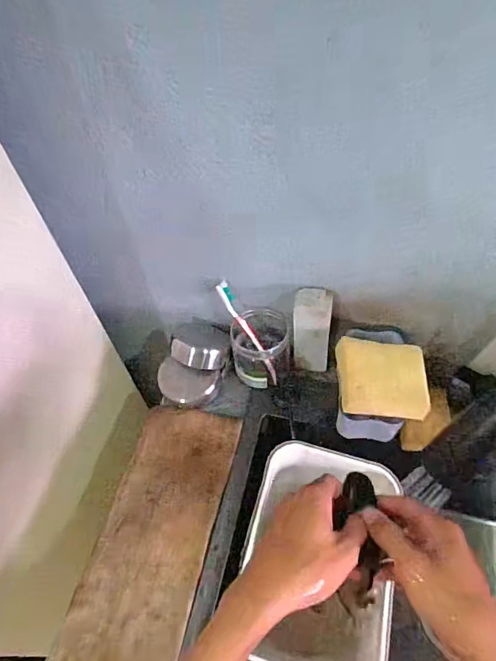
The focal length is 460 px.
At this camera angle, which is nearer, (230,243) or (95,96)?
(95,96)

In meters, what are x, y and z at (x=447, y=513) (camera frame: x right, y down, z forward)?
(0.313, 0.287, 0.715)

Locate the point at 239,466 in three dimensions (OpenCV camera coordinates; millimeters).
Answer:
(-12, 197, 661)

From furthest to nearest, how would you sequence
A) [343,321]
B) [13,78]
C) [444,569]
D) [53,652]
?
[343,321]
[53,652]
[13,78]
[444,569]

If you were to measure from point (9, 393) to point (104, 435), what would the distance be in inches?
9.42

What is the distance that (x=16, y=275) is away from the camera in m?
0.626

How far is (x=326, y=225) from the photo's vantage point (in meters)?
0.573

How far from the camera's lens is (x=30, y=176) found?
21.25 inches

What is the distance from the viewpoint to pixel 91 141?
1.695ft

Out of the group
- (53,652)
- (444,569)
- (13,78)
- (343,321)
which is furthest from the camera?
(343,321)

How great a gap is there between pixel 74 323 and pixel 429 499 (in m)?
0.628

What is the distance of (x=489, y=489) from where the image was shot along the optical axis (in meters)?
0.690

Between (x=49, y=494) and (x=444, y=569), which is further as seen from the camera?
(x=49, y=494)

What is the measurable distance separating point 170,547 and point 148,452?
0.444ft

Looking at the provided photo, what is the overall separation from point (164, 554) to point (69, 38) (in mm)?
597

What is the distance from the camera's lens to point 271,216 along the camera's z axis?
582 mm

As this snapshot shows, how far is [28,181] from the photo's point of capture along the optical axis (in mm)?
547

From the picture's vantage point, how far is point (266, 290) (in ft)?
2.210

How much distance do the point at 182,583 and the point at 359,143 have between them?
0.571 m

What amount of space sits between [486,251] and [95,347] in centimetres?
60.2

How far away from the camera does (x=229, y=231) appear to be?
616 millimetres

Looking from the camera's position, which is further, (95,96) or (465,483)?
(465,483)

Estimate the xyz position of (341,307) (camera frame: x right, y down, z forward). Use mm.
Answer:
(138, -35, 671)
